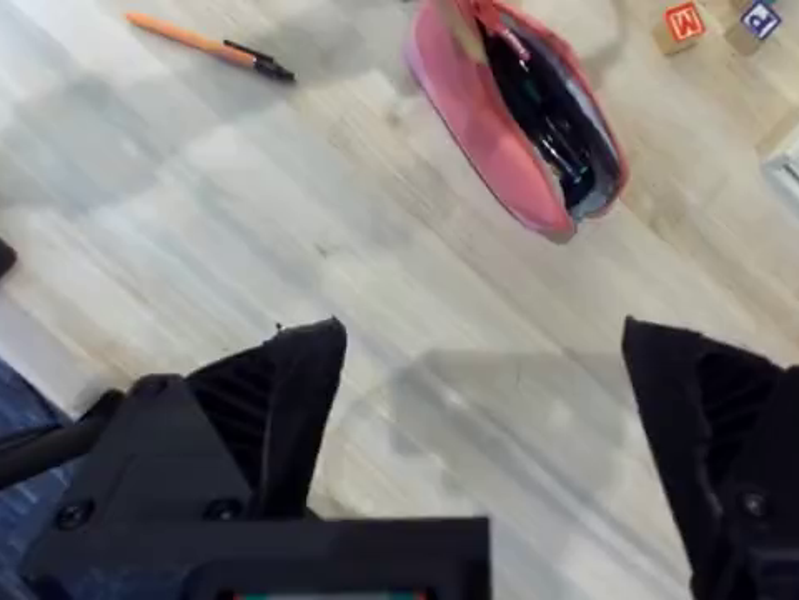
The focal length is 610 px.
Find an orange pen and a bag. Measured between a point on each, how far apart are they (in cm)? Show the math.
Orange pen: at (208, 45), depth ≈ 51.5 cm
Bag: at (506, 140), depth ≈ 47.4 cm
Gap in the image plane ≈ 26.6 cm
Depth gap = 51.5 - 47.4 = 4.1 cm
Total distance = √(gap in the image plane² + depth gap²) = √(26.6² + 4.1²) = 26.9 cm
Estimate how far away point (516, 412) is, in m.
0.536
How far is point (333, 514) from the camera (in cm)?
51.9
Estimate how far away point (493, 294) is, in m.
0.538
